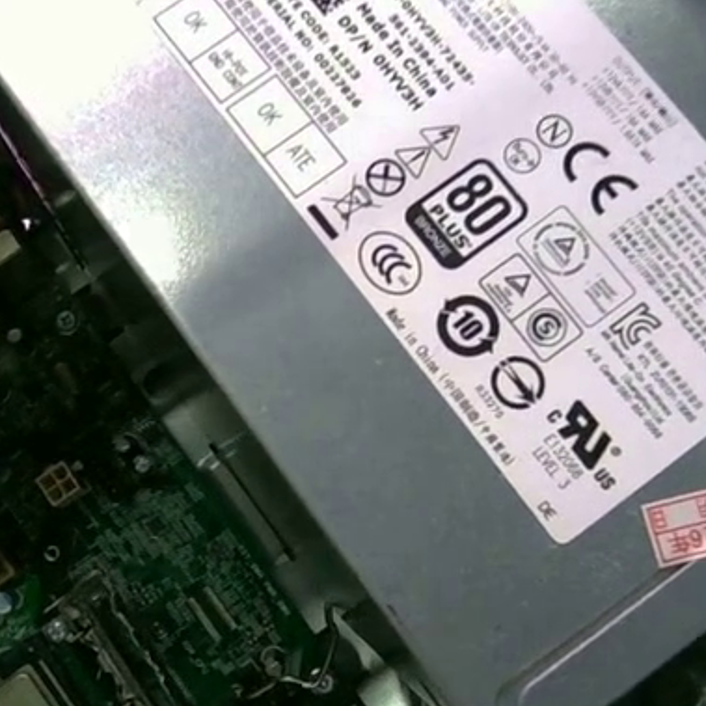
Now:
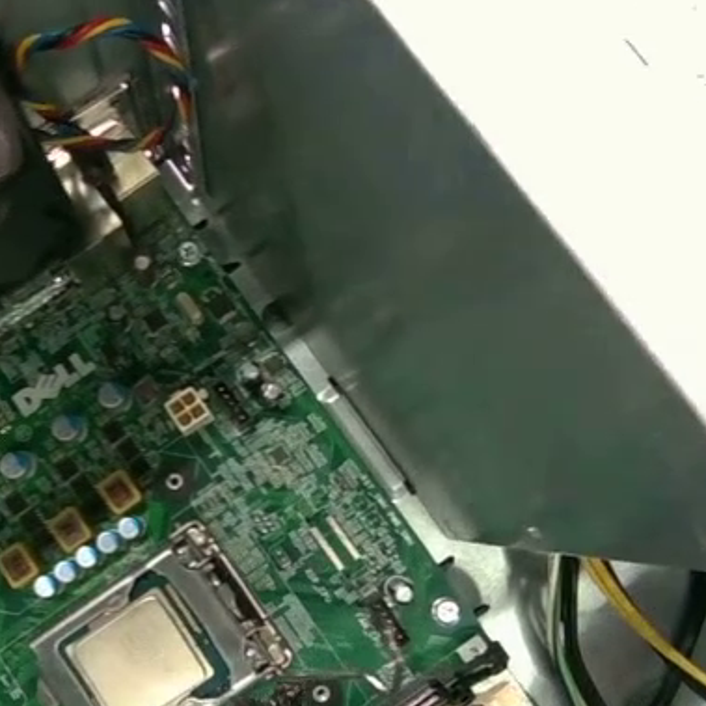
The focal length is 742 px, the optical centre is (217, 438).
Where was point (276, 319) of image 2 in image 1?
[159, 385]
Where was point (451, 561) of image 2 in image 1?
[330, 630]
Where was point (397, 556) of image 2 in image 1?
[273, 626]
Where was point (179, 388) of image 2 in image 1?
[53, 461]
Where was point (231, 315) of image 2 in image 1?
[109, 384]
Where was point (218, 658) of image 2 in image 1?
out of view
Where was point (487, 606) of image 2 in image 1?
[367, 673]
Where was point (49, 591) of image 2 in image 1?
out of view
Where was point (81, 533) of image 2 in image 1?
out of view
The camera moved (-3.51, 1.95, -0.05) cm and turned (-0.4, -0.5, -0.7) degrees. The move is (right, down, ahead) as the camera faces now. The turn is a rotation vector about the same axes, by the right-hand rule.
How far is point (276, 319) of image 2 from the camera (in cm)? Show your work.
Match in image 1: (159, 385)
Lens distortion: small
Corrected for the turn = (159, 385) rotated by (0.4, 0.5, 0.7) degrees = (166, 379)
Disparity in x = 166 - 276 = -110 px
Pixels from centre = 166 - 217 = -51 px
Depth = (focal length × move right - pixels from centre × move ahead) / disparity = (742 × (-3.51) - (-51) × (-0.05)) / (-110) = (-2604.42 - 2.55) / (-110) = -2606.97 / (-110) = 23.7 cm
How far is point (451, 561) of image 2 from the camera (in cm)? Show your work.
Match in image 1: (330, 630)
Lens distortion: small
Corrected for the turn = (330, 630) rotated by (0.4, 0.5, 0.7) degrees = (334, 626)
Disparity in x = 334 - 451 = -117 px
Pixels from centre = 334 - 217 = 117 px
Depth = (focal length × move right - pixels from centre × move ahead) / disparity = (742 × (-3.51) - 117 × (-0.05)) / (-117) = (-2604.42 - (-5.85)) / (-117) = -2598.57 / (-117) = 22.2 cm
